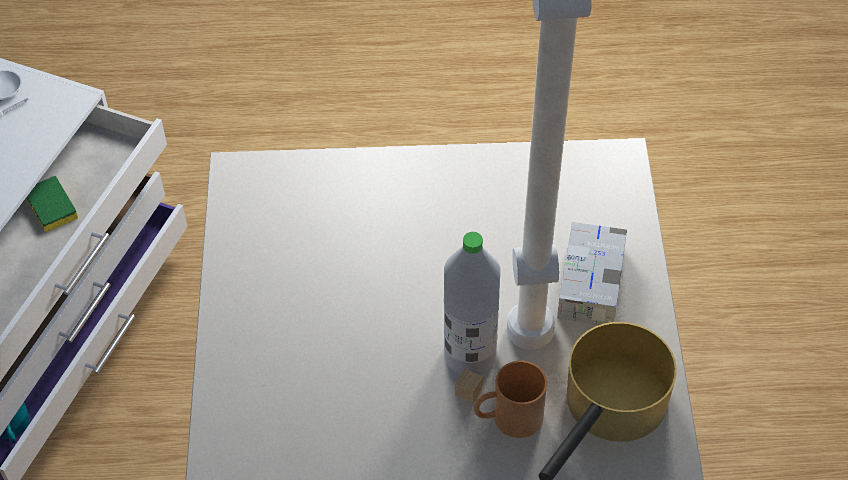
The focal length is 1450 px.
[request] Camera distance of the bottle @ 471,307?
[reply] 2.24 metres.
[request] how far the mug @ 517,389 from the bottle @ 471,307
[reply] 0.19 metres.
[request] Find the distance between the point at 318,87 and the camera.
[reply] 3.83 metres.
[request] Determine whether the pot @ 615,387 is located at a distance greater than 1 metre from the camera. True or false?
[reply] True.
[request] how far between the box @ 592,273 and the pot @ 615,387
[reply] 0.20 metres.
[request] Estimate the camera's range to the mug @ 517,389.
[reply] 2.36 metres.
